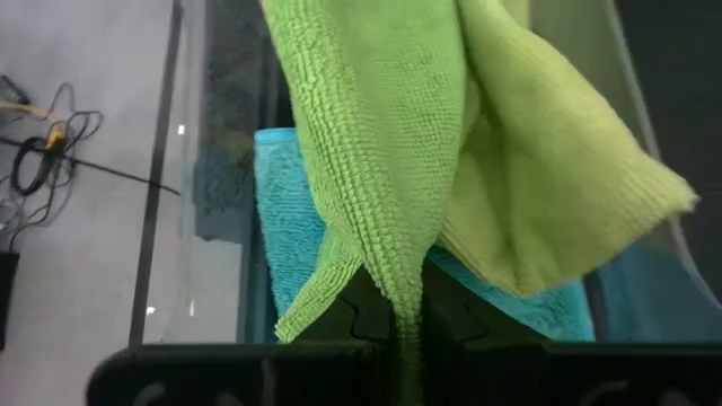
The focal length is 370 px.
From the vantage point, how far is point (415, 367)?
0.084 m

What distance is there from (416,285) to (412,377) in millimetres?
21

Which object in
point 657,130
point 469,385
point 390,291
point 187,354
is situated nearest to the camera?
point 187,354

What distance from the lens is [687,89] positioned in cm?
16.7

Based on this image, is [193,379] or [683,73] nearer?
[193,379]

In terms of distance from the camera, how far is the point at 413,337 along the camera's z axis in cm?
8.2

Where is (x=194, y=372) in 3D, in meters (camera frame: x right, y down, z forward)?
(-0.017, 0.016, 0.035)

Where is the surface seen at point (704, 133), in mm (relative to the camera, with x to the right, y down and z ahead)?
(153, -33, 162)

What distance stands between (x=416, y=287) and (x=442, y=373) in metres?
0.019

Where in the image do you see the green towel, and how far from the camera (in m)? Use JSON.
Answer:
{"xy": [397, 287], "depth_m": 0.082}

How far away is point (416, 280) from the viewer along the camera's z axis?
0.084 meters

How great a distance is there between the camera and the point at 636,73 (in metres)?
0.175

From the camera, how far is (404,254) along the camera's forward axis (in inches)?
3.37

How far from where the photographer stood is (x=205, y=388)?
1.42 inches

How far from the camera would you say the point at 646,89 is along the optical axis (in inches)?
6.81

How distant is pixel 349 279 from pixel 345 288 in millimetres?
14

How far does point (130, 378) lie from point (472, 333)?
48mm

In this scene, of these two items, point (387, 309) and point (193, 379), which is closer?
point (193, 379)
